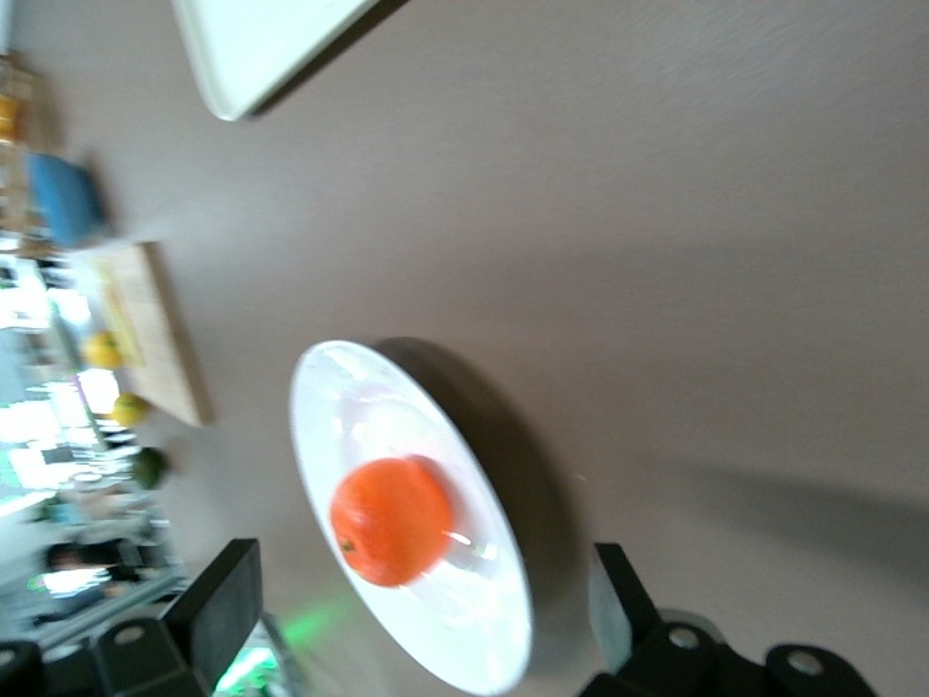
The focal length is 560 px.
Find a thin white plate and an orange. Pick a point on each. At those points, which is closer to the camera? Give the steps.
Thin white plate: pixel (462, 617), depth ≈ 34.0 cm
Orange: pixel (392, 522), depth ≈ 30.6 cm
Compare the depths: 30.6 < 34.0
Closer: orange
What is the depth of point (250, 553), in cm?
14.3
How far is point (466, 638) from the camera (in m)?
0.33
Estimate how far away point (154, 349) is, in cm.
77.7
